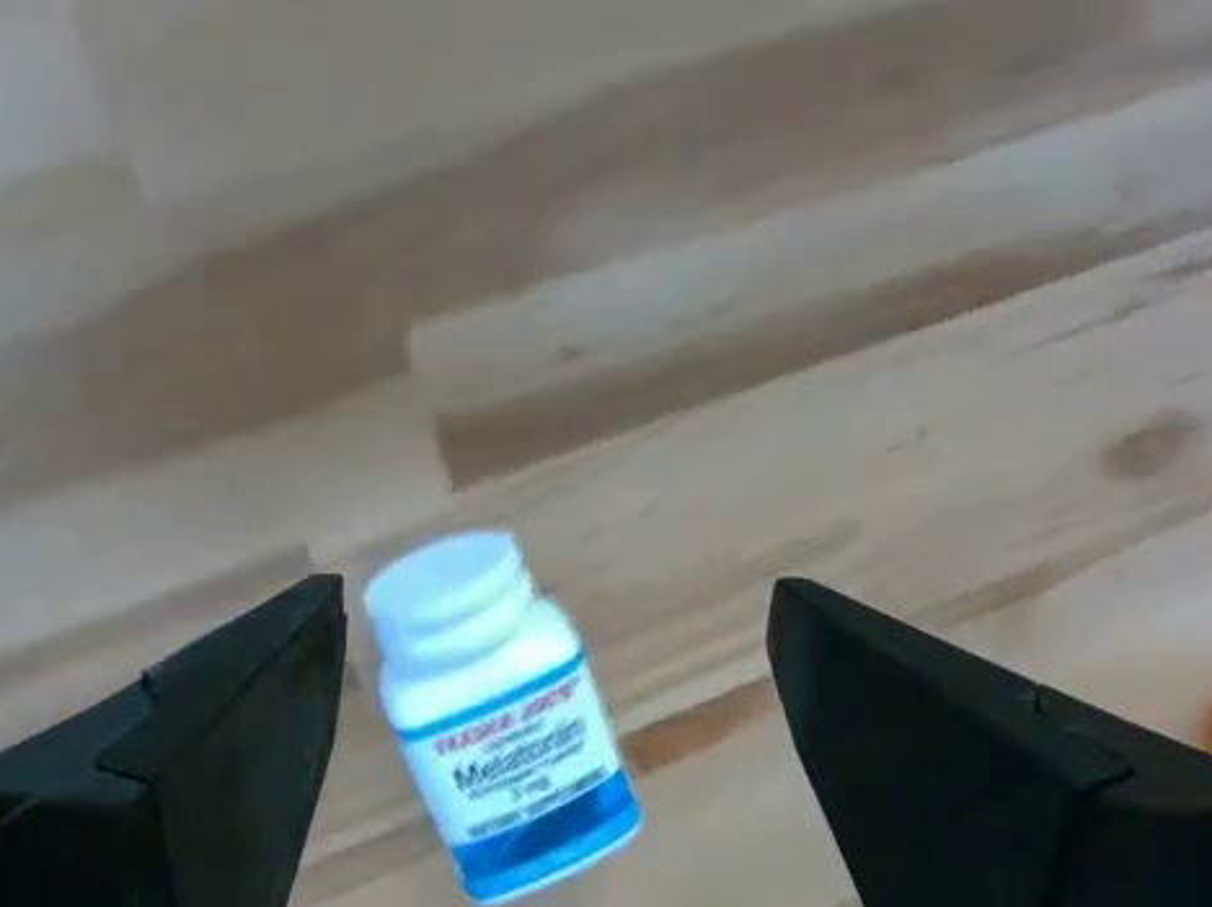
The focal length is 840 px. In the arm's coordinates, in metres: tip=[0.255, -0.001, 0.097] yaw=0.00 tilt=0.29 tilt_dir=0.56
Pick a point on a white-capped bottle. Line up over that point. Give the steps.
White-capped bottle: at (489, 698)
Spot straight below the gripper: (433, 465)
Offset right in the picture ~ 0.006 m
Offset up in the picture ~ -0.048 m
Picture right, in the arm's axes = (cos(yaw), sin(yaw)) = (cos(0.00), sin(0.00)) = (1.000, 0.000)
Picture up, in the arm's axes = (-sin(yaw), cos(yaw)) = (0.000, 1.000)
Move = offset right * picture right + offset up * picture up = 0.006 * (1.000, 0.000) + (-0.048) * (0.000, 1.000) = (0.006, -0.048) m
Goal = tip + move = (0.255, -0.001) + (0.006, -0.048) = (0.261, -0.049) m
Distance to move = sqrt(0.006**2 + (-0.048)**2) = 0.048 m
Lined up before moving (within 0.02 m)? 0.048 >= 0.02, so no
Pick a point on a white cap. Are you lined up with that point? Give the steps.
White cap: at (438, 598)
Spot straight below the gripper: (433, 465)
Offset right in the picture ~ -0.003 m
Offset up in the picture ~ -0.028 m
Picture right, in the arm's axes = (cos(yaw), sin(yaw)) = (cos(0.00), sin(0.00)) = (1.000, 0.000)
Picture up, in the arm's axes = (-sin(yaw), cos(yaw)) = (0.000, 1.000)
Move = offset right * picture right + offset up * picture up = -0.003 * (1.000, 0.000) + (-0.028) * (0.000, 1.000) = (-0.003, -0.028) m
Goal = tip + move = (0.255, -0.001) + (-0.003, -0.028) = (0.252, -0.029) m
Distance to move = sqrt((-0.003)**2 + (-0.028)**2) = 0.028 m
Lined up (within 0.02 m)? 0.028 >= 0.02, so no
